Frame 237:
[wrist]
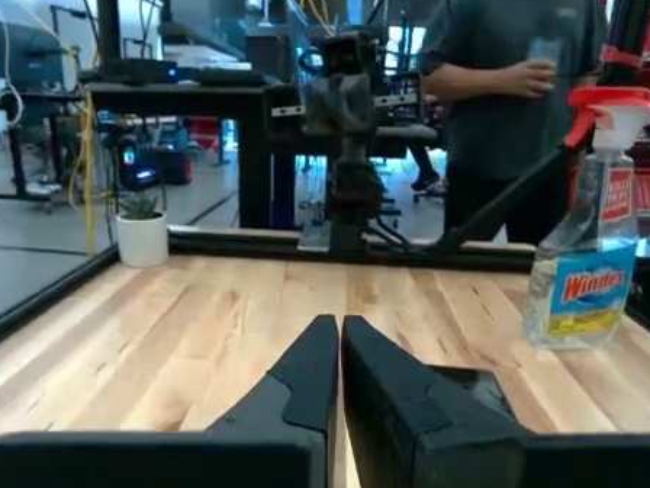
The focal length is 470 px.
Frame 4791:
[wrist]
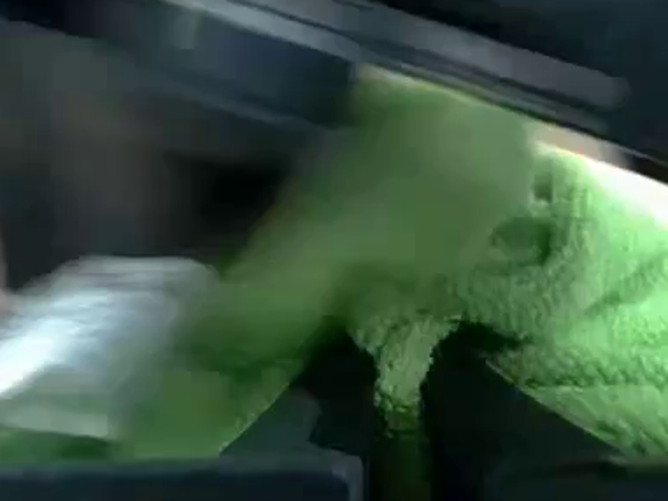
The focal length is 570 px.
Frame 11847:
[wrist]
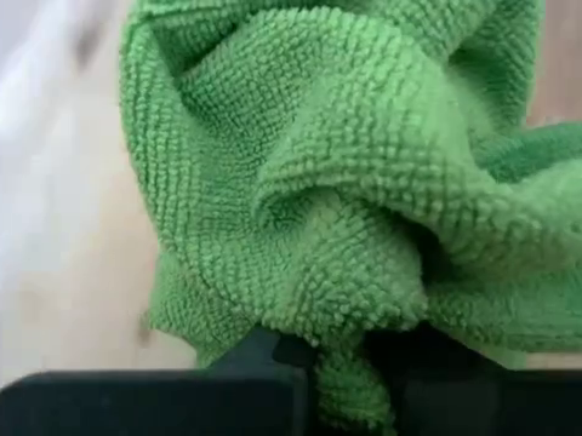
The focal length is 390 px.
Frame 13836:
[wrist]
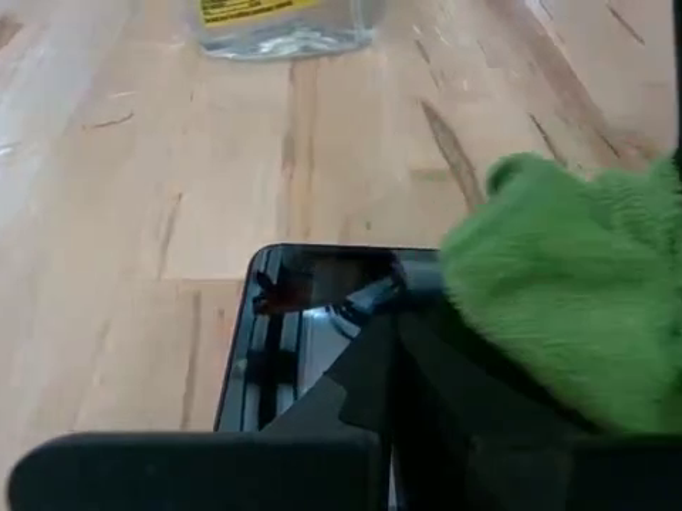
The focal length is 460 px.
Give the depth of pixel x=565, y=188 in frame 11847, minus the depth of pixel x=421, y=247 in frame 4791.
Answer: -2.0 centimeters
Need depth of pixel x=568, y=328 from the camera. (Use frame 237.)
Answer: roughly 51.2 centimeters
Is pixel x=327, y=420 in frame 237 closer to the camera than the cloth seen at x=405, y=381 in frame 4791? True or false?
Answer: true
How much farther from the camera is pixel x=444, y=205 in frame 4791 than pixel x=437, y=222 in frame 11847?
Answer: 2.1 centimeters
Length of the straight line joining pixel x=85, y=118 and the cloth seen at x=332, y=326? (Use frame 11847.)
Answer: roughly 21.0 centimeters
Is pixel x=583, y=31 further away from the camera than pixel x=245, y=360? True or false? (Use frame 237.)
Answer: true
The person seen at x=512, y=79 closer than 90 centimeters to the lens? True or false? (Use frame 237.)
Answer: false
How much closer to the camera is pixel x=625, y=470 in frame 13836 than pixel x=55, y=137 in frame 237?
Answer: 413.9 centimeters
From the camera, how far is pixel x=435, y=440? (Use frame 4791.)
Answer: roughly 7.3 centimeters
